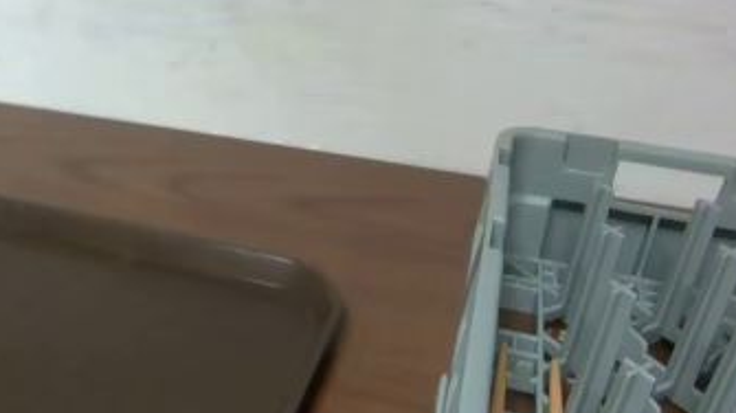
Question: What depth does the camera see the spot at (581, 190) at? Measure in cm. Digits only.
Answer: 45.0

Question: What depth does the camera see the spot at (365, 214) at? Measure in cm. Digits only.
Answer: 53.7

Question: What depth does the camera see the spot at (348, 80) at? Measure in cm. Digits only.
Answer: 60.0

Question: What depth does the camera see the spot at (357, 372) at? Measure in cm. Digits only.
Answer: 37.5

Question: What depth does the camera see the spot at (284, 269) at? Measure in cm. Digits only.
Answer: 43.4

